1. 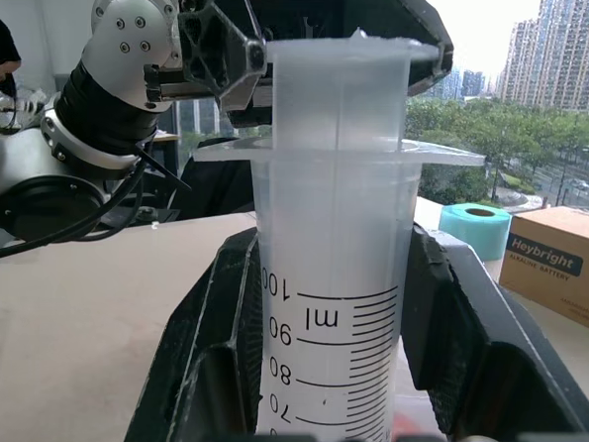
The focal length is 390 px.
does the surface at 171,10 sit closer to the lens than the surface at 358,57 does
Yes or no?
no
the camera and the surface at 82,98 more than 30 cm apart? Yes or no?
no
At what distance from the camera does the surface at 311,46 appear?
From where the picture was taken, the surface at 311,46 is about 6.8 cm away.
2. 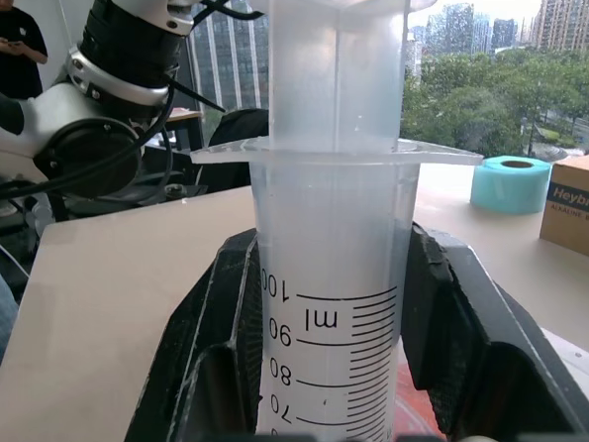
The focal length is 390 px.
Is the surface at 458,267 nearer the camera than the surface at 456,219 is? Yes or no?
yes
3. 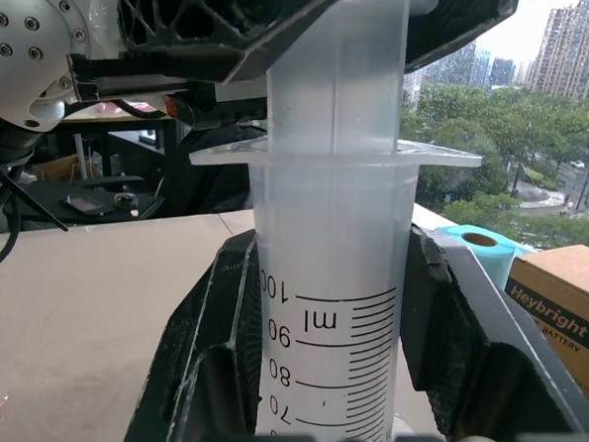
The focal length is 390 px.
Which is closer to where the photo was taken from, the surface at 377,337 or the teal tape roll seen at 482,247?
Between the teal tape roll seen at 482,247 and the surface at 377,337, the nearer to the camera turns out to be the surface at 377,337.
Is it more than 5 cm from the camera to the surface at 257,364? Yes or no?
yes
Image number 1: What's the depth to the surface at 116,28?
The depth of the surface at 116,28 is 20.0 cm.
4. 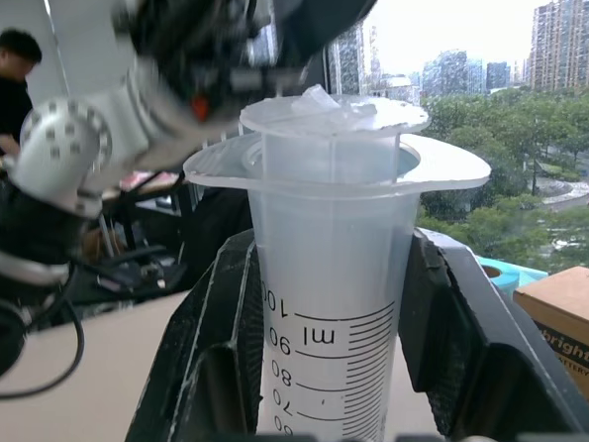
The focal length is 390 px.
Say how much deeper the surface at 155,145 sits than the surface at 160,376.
Along the optical axis, the surface at 155,145 is offset behind the surface at 160,376 by 17.4 cm.
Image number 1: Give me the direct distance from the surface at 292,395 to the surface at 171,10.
From the surface at 292,395 to the surface at 171,10 it is 19.8 cm.
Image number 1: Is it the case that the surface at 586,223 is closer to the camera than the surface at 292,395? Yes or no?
no
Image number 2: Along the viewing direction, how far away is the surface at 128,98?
From where the picture was taken, the surface at 128,98 is about 25.2 cm away.
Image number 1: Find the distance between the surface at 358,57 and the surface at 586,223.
The estimated distance from the surface at 586,223 to the surface at 358,57 is 45.9 cm.
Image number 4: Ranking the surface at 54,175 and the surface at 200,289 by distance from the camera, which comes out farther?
Looking at the surface at 54,175 and the surface at 200,289, the one further back is the surface at 54,175.
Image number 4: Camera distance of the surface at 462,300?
The surface at 462,300 is at a depth of 6.4 cm.
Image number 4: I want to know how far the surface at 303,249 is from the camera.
Along the camera's viewing axis, the surface at 303,249 is 7.4 cm out.
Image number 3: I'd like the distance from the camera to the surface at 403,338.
Measured from the camera, the surface at 403,338 is 8.6 cm away.
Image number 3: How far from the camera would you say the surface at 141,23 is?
The surface at 141,23 lies at roughly 7.1 cm from the camera.
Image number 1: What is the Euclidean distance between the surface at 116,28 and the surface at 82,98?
The distance of the surface at 116,28 from the surface at 82,98 is about 5.3 cm.
